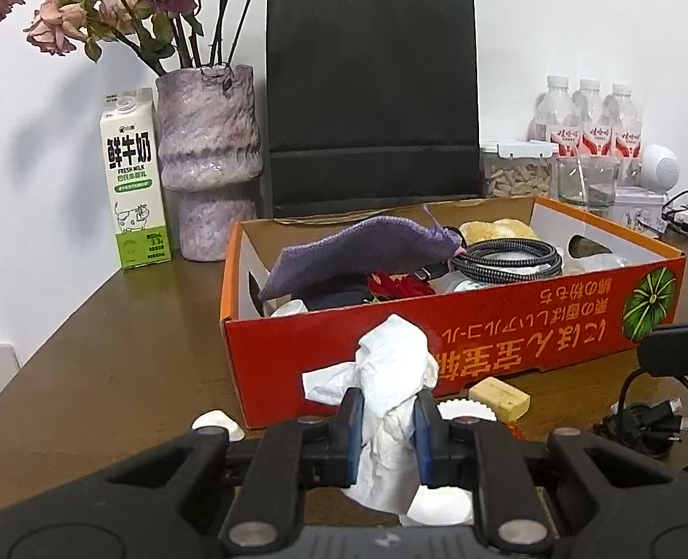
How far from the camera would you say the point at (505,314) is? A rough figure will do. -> 260 mm
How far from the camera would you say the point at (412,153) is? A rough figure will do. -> 547 mm
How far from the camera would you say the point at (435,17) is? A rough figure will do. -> 487 mm
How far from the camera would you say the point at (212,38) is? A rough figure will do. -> 578 mm
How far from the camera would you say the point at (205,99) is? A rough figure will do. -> 500 mm
